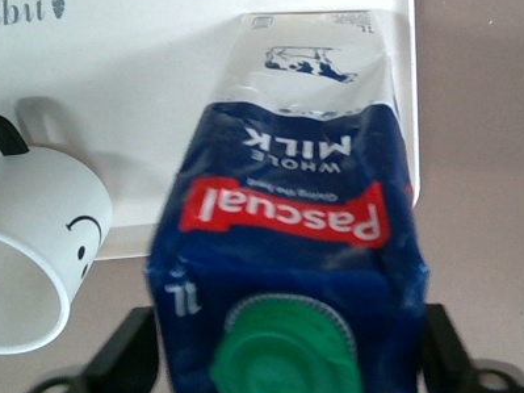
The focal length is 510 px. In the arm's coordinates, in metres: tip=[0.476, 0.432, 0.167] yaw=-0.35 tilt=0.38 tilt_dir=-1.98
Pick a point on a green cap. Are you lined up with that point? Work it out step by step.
Green cap: at (285, 375)
Going straight down, the gripper lands at: (307, 99)
Error right in the picture: about 0.003 m
Error up in the picture: about 0.024 m, ignoring height (the point only appears below the landing spot because of the viewpoint)
Picture right, in the arm's axes = (cos(yaw), sin(yaw)) = (cos(-0.35), sin(-0.35)) = (0.939, -0.343)
Picture up, in the arm's axes = (-sin(yaw), cos(yaw)) = (0.343, 0.939)
Move = error right * picture right + error up * picture up = 0.003 * (0.939, -0.343) + 0.024 * (0.343, 0.939) = (0.011, 0.022) m
Target = tip + move = (0.476, 0.432) + (0.011, 0.022) = (0.487, 0.454) m
Distance to move = sqrt(0.011^2 + 0.022^2) = 0.025 m
Lined up (within 0.02 m)? 0.025 >= 0.02, so no
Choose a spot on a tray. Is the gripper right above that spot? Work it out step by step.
Tray: at (78, 25)
Going straight down, the gripper lands at: (307, 99)
Error right in the picture: about -0.128 m
Error up in the picture: about 0.050 m
Picture right, in the arm's axes = (cos(yaw), sin(yaw)) = (cos(-0.35), sin(-0.35)) = (0.939, -0.343)
Picture up, in the arm's axes = (-sin(yaw), cos(yaw)) = (0.343, 0.939)
Move = error right * picture right + error up * picture up = -0.128 * (0.939, -0.343) + 0.050 * (0.343, 0.939) = (-0.103, 0.091) m
Target = tip + move = (0.476, 0.432) + (-0.103, 0.091) = (0.373, 0.523) m
Distance to move = sqrt((-0.103)^2 + 0.091^2) = 0.137 m
Lined up (within 0.02 m)? 0.137 >= 0.02, so no
